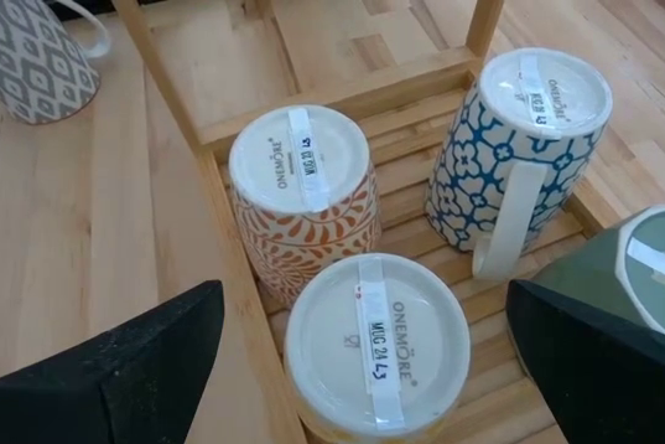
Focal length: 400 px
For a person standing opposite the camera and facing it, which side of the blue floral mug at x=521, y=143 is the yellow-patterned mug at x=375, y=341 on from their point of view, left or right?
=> right
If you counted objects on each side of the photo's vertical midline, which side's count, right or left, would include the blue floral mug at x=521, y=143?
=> right
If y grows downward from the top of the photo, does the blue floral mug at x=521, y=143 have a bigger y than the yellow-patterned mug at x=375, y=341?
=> no
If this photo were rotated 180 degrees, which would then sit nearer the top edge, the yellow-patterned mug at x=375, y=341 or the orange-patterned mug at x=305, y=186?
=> the yellow-patterned mug
